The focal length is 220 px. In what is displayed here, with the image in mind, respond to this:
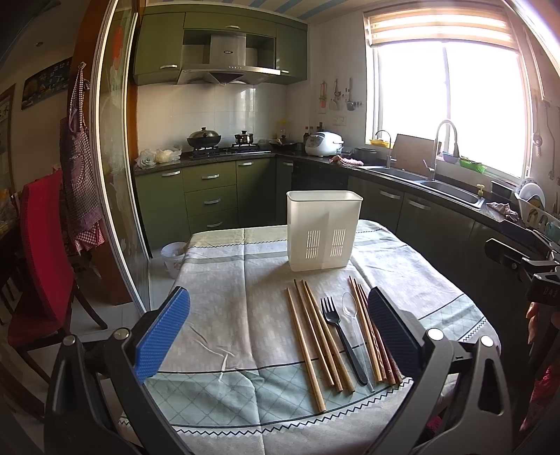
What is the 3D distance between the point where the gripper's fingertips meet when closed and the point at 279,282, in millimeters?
288

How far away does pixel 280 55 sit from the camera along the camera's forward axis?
165.1 cm

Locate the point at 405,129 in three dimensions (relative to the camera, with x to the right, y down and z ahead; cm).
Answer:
(102.5, -80.8, 139.1)

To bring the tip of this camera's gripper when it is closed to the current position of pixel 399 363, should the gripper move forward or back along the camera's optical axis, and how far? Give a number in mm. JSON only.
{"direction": "back", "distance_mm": 63}

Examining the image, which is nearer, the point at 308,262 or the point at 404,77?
the point at 308,262

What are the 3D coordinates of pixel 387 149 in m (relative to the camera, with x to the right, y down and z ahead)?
(0.870, -0.636, 1.486)

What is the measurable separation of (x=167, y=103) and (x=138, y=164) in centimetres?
72.6

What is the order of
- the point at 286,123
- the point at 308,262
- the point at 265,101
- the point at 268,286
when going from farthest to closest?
the point at 286,123
the point at 265,101
the point at 308,262
the point at 268,286

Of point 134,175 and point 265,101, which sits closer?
point 134,175

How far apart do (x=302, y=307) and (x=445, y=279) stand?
0.36 meters

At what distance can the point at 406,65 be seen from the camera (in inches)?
45.07

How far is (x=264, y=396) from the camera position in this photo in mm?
203

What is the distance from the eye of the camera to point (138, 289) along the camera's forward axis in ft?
3.05

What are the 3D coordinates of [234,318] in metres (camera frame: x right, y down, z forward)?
(-0.072, 0.144, 0.324)

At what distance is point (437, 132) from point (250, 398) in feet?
4.98

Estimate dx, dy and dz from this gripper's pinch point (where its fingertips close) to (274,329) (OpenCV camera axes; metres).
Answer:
(-0.005, 0.118, 0.176)

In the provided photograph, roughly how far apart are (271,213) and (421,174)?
1425mm

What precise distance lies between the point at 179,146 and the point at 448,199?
2215mm

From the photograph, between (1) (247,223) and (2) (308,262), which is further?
(1) (247,223)

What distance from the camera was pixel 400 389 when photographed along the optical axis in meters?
0.19

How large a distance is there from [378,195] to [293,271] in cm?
86.5

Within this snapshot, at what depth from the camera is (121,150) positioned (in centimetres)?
105.1

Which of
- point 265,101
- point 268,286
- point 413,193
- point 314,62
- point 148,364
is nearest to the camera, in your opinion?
point 148,364

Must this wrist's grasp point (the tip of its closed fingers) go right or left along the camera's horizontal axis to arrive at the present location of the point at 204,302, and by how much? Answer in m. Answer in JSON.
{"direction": "left", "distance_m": 0.131}

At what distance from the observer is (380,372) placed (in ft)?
0.72

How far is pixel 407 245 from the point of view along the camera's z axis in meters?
0.52

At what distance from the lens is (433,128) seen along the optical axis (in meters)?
1.18
